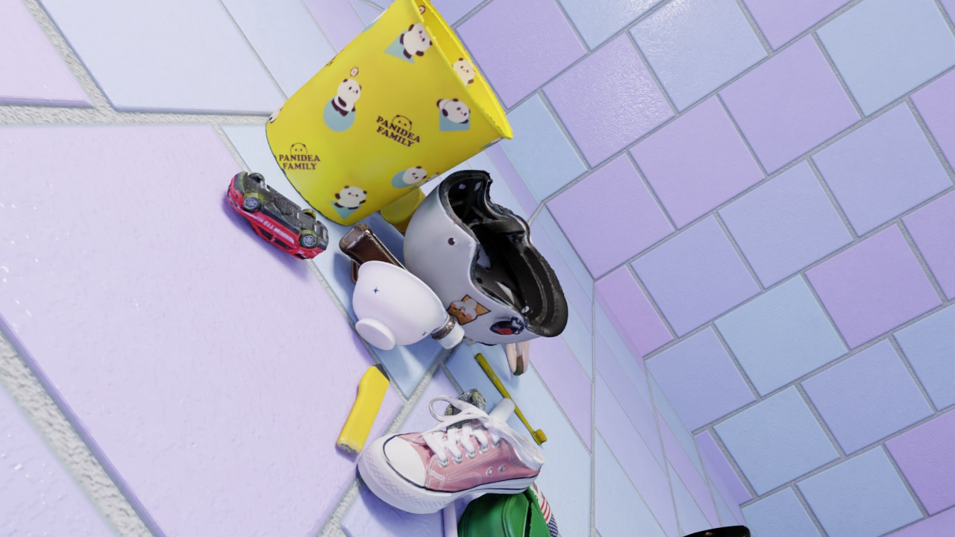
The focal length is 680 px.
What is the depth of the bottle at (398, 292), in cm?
86.0
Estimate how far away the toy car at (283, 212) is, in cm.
72.4
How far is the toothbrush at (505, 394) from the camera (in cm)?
111.1
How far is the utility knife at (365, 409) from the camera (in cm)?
69.8
